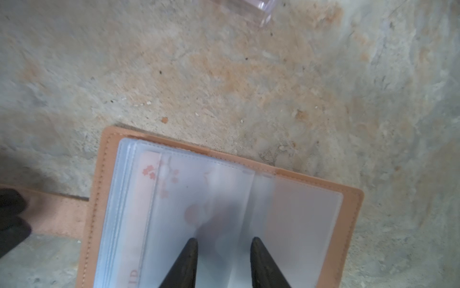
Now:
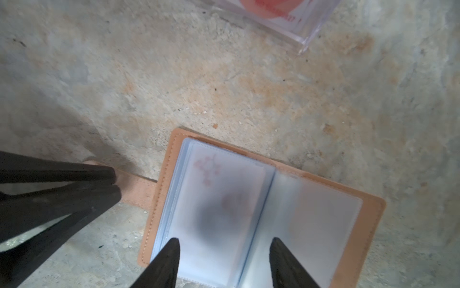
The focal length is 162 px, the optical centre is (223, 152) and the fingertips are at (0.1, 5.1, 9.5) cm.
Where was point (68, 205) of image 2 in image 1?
out of view
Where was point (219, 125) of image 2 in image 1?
[170, 118]
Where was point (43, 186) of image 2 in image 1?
out of view
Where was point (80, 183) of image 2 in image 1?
out of view
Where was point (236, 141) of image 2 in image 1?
[193, 137]
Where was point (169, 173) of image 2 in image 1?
[106, 188]
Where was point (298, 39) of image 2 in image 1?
[260, 6]
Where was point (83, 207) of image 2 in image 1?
out of view
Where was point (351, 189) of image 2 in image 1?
[329, 183]
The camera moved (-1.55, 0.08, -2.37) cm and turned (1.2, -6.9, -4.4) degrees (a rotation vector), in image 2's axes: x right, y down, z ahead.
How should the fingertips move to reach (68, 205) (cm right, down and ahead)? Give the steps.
In image 1: out of view, so can't triangulate
Depth ≈ 8.1 cm
Right of the camera ≈ -7.8 cm
Down from the camera ≈ 2.4 cm
Offset = (right, down, depth) - fingertips = (-7.8, 2.4, 8.1) - (0.1, 5.1, 9.5) = (-7.9, -2.7, -1.4) cm
If I closed now, would that point be between the fingertips? no
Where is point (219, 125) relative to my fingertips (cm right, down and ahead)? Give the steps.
In image 1: (170, 118)
Lens distortion: small
Without the rotation = (170, 118) rotated by (-1.2, 6.9, 4.4) degrees = (194, 119)
Parallax in x = 194 - 219 = -25 px
Pixels from centre = 194 - 223 = -29 px
Depth = (focal length × move right - pixels from centre × move ahead) / parallax = (162 × (-1.55) - (-29) × (-2.37)) / (-25) = (-251.1 - 68.73) / (-25) = -319.83 / (-25) = 12.8 cm
Right of the camera = (x - centre x) × depth / focal length = (219 - 223) × 12.8 / 162 = -0.3 cm
Down from the camera = (y - centre y) × depth / focal length = (125 - 152) × 12.8 / 162 = -2.1 cm
Offset = (right, down, depth) - fingertips = (-0.3, -2.1, 12.8) - (0.1, 5.1, 9.5) = (-0.4, -7.2, 3.3) cm
If I closed now, would that point be between the fingertips? no
